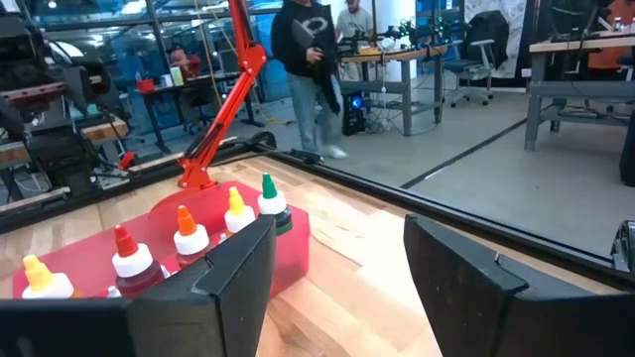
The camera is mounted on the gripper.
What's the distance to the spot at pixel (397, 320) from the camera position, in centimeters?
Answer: 28.5 cm
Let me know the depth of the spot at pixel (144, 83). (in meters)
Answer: 3.270 m
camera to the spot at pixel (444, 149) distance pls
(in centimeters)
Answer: 283.2 cm
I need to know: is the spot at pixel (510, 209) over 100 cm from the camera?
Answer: Yep
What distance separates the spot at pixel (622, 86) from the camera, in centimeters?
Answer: 209.4 cm
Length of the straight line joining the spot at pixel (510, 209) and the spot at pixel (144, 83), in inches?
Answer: 134.0 in
